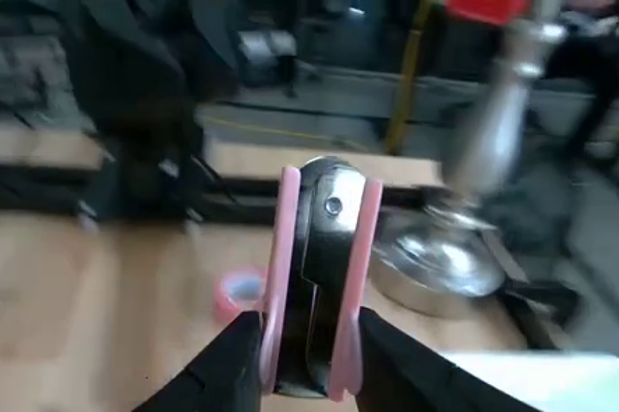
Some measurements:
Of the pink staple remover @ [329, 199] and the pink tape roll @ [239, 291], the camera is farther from the pink tape roll.
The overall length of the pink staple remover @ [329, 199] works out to 2.2 inches.
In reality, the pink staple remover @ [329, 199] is 0.9 inches wide.
